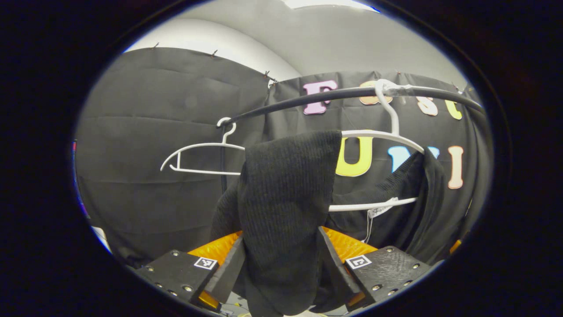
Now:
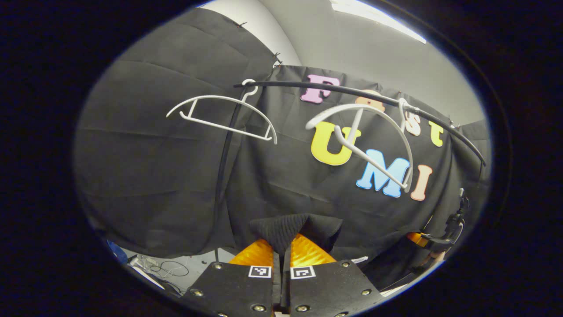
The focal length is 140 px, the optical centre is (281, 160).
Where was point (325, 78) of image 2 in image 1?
[320, 83]
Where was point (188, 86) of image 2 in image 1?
[187, 132]
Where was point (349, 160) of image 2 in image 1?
[371, 166]
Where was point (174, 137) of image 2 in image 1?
[189, 180]
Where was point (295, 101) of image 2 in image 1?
[299, 118]
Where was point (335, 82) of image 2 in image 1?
[332, 84]
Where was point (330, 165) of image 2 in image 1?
[353, 176]
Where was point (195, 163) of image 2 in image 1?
[216, 200]
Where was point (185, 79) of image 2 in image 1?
[182, 125]
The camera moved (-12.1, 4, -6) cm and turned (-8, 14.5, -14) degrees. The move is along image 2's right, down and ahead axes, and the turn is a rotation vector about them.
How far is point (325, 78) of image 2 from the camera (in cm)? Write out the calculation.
Match in image 1: (320, 83)
Lens distortion: too large to triangulate
Estimated depth: about 98.1 cm
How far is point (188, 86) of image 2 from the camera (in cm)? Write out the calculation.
Match in image 1: (187, 132)
Lens distortion: too large to triangulate
Estimated depth: about 56.7 cm
